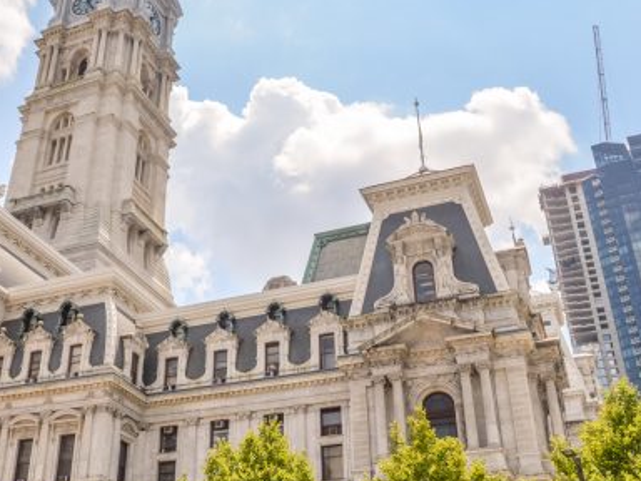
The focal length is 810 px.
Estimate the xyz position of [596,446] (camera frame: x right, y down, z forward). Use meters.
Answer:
(9.98, 7.51, 31.00)

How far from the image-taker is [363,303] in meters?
45.5

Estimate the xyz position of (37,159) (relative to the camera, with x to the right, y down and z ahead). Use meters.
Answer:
(-27.51, -7.87, 75.90)

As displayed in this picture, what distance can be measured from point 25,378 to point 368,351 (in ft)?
70.1

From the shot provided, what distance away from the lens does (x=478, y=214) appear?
157ft

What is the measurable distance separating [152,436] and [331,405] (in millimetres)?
11147

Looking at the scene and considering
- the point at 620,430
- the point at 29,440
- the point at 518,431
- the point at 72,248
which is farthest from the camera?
the point at 72,248

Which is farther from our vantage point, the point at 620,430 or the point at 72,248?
the point at 72,248

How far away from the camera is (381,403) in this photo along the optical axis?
41.0 meters

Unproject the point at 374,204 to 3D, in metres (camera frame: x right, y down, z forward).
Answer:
(3.22, -2.18, 49.51)

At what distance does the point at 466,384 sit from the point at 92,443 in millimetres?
20309

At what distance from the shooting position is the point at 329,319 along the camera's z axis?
46.7 meters

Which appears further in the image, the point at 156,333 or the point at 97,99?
the point at 97,99

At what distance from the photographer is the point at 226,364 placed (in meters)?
48.1

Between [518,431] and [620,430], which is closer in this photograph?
[620,430]

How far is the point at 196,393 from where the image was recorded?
46864 millimetres

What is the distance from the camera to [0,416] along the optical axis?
46.8 m

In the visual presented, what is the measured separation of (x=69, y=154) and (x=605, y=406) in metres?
57.2

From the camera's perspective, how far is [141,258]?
75.8m

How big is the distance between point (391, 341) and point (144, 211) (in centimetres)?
4125

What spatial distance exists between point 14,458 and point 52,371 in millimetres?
5412

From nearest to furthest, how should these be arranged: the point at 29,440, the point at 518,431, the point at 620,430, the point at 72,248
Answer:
the point at 620,430, the point at 518,431, the point at 29,440, the point at 72,248

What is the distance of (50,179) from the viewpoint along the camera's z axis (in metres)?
74.0
